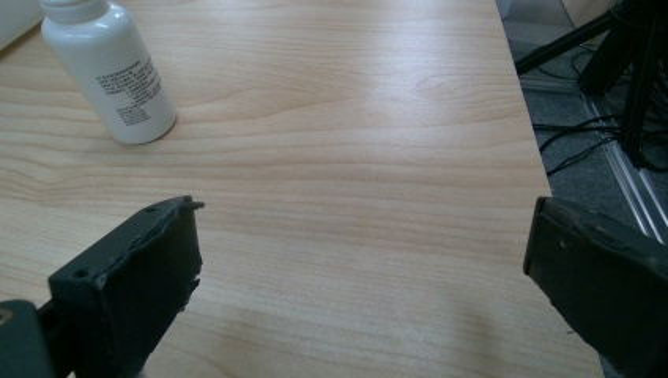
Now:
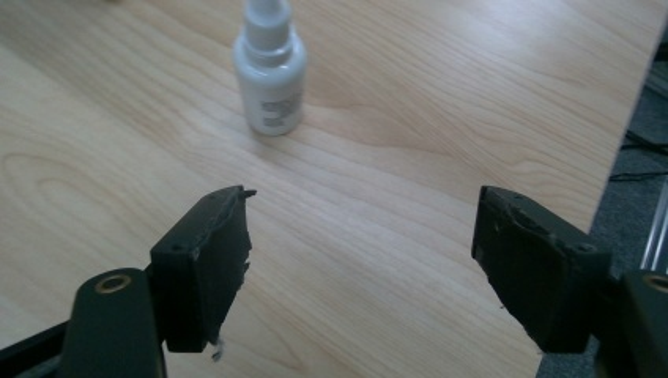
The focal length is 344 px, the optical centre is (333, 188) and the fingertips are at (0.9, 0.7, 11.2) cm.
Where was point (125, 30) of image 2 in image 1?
out of view
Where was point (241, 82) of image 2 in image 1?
[62, 58]
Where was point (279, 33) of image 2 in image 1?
out of view
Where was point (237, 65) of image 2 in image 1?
[46, 37]
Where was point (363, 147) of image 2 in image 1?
[254, 121]
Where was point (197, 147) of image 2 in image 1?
[55, 182]
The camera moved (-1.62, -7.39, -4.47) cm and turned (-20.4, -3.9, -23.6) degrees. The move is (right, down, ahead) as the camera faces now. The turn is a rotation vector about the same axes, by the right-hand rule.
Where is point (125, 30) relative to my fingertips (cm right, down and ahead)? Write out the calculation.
Match in image 1: out of view, so can't triangulate
Depth by eye ≈ 18.9 cm
Right of the camera ≈ -11.6 cm
Down from the camera ≈ -8.8 cm
From the fingertips = (right, down, depth) - fingertips = (-11.6, -8.8, 18.9) - (0.9, 0.7, 11.2) = (-12.5, -9.5, 7.7) cm
Would the fingertips close on that exact spot? no
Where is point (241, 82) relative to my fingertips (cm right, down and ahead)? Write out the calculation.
Match in image 1: (62, 58)
Lens distortion: small
With the camera's turn undone = (62, 58) rotated by (20.4, 3.9, 23.6) degrees = (143, -229)
Disparity in y = -229 - 82 = -311 px
Pixels from centre = -229 - 188 = -417 px
Depth = (focal length × move down - pixels from centre × move ahead) / disparity = (344 × (-7.39) - (-417) × (-4.47)) / (-311) = (-2542.16 - 1863.99) / (-311) = -4406.15 / (-311) = 14.2 cm
Right of the camera = (x - centre x) × depth / focal length = (241 - 333) × 14.2 / 344 = -3.8 cm
Down from the camera = (y - centre y) × depth / focal length = (82 - 188) × 14.2 / 344 = -4.4 cm
From the fingertips = (right, down, depth) - fingertips = (-3.8, -4.4, 14.2) - (0.9, 0.7, 11.2) = (-4.7, -5.1, 3.0) cm
Would the fingertips close on that exact spot? no
